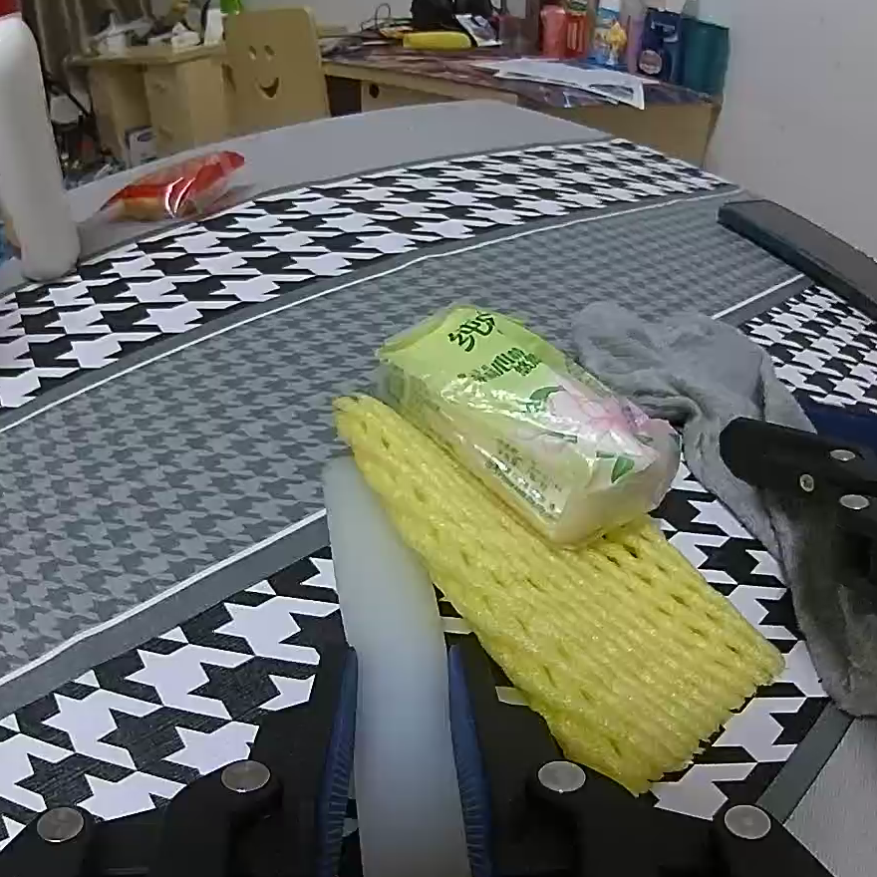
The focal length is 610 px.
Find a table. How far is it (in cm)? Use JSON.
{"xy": [17, 504], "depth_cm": 16.2}
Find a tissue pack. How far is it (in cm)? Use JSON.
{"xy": [524, 426], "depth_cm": 13.5}
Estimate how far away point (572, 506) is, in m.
0.129
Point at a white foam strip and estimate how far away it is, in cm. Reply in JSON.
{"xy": [396, 604], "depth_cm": 12.6}
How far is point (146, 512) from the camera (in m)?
0.160
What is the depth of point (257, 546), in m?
0.153
